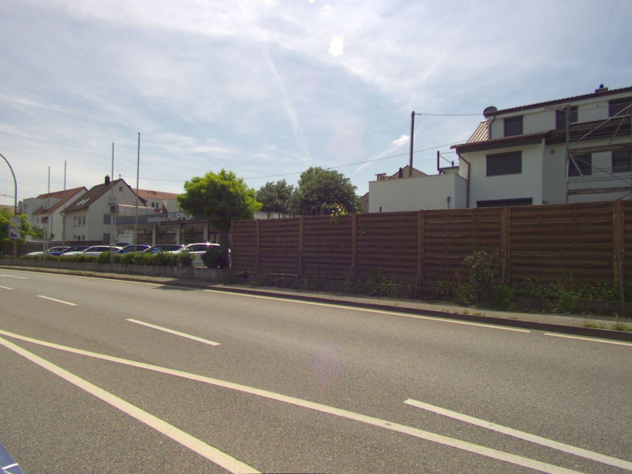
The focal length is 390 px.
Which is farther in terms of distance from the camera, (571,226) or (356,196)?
(356,196)

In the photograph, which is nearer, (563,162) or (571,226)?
(571,226)

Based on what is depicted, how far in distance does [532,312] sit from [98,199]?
198ft

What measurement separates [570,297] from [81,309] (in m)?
10.4

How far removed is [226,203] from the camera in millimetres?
14928

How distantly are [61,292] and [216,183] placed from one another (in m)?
6.33

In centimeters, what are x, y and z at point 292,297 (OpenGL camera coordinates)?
(-63, -152, -1023)

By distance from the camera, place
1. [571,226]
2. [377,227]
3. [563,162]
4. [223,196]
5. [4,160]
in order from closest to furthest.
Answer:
[571,226] → [377,227] → [223,196] → [563,162] → [4,160]

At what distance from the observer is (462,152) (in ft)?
74.2

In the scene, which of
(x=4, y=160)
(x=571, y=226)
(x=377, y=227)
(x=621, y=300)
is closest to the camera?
(x=621, y=300)

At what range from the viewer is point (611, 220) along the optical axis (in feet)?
25.3

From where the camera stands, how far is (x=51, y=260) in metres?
26.0

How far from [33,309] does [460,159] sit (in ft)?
70.8

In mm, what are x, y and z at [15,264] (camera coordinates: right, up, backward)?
(-23614, -2104, -29501)

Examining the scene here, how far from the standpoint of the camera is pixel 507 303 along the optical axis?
26.8 feet

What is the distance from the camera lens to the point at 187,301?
10214 millimetres

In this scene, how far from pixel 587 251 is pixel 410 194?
14.6 m

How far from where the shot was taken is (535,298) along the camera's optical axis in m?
8.14

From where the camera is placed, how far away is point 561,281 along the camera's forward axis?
816 cm

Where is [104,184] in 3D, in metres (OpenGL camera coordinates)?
(-32.95, 8.03, -59.47)

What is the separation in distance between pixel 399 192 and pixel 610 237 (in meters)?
15.1

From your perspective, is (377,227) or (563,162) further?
(563,162)

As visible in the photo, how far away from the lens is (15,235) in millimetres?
31154
